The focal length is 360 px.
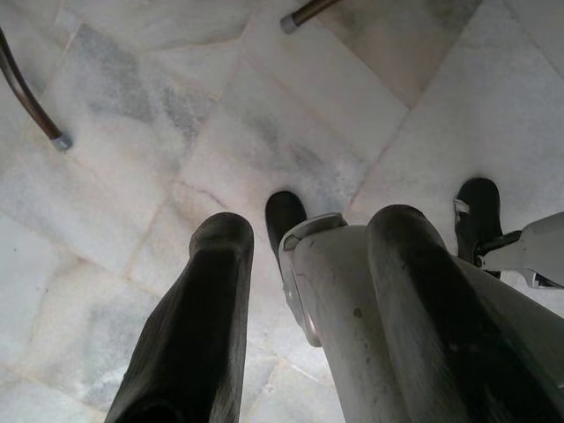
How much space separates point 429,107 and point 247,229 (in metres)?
0.570

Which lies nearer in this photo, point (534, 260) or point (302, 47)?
point (534, 260)

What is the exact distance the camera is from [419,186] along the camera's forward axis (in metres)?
0.592

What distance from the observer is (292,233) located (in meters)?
0.357

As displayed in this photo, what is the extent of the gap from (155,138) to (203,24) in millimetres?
197

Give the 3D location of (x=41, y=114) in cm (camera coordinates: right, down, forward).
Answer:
(-35.8, -14.1, 52.3)

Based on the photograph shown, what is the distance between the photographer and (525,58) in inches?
22.82

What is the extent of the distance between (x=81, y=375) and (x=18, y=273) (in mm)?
204

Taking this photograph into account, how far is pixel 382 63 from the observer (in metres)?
0.574

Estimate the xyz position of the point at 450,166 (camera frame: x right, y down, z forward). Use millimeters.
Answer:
(273, -72, 590)

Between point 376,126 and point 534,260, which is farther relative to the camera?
point 376,126

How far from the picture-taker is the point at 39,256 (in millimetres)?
598

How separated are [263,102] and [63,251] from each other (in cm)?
41.6

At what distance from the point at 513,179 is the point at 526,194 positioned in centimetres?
3.5

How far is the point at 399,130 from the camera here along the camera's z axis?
0.584 meters

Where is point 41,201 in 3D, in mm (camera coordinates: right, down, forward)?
(-403, -15, 590)

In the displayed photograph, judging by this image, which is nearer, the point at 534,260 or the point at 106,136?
the point at 534,260

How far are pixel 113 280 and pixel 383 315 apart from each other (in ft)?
1.983

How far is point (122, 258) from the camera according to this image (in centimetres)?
59.7

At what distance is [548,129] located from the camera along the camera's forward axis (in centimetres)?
58.7

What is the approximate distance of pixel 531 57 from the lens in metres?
0.580
